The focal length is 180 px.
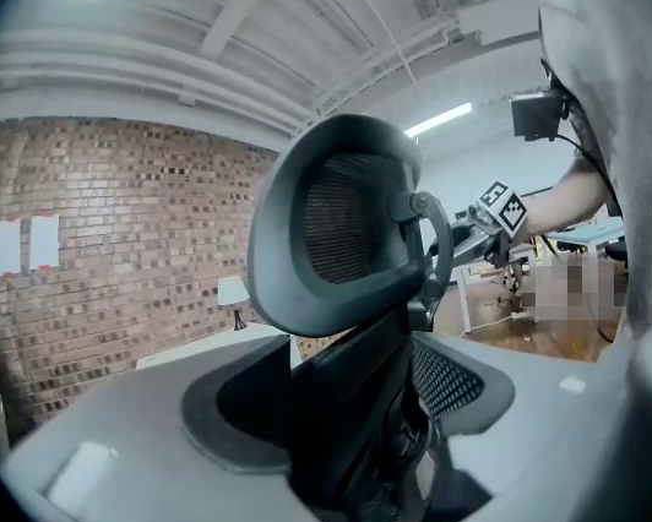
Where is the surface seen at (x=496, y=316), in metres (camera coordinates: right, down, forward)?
(1.883, 0.682, 1.529)

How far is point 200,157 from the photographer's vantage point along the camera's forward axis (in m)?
1.273

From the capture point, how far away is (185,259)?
1.156 metres

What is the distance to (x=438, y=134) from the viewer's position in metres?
2.450

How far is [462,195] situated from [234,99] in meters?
3.430

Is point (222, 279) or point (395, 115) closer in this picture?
point (222, 279)

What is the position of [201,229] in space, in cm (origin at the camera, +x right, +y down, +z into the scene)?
(-93.5, -21.6, 126.3)

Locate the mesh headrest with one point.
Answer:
(340,238)

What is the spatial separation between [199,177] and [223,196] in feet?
0.838

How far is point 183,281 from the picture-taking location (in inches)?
44.32

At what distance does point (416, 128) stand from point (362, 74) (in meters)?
0.929

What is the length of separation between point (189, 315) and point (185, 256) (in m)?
0.398

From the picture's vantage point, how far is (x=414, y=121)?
2.236 metres

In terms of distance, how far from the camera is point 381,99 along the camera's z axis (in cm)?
159.0

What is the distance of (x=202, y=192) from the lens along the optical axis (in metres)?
1.285

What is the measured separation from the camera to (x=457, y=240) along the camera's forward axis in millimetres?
329

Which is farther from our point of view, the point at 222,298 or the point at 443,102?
the point at 443,102

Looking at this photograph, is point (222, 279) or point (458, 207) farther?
point (458, 207)
